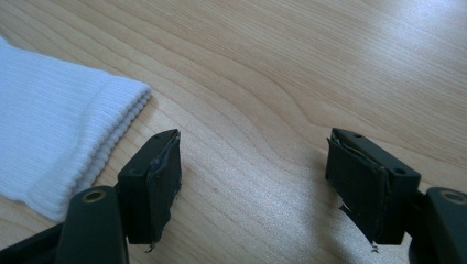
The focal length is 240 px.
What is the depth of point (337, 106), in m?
0.124
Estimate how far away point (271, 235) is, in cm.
9.6
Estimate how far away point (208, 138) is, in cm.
11.6
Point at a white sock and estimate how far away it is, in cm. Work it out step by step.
Pixel: (71, 105)
Opposite edges: (30, 205), (75, 64)
Size in pixels = √((75 - 30)² + (205 - 64)²) = 148 px
Physical size ≈ 7.5 cm
Distance = focal length · physical size / size in pixels = 240 · 7.5 / 148 = 12.2 cm
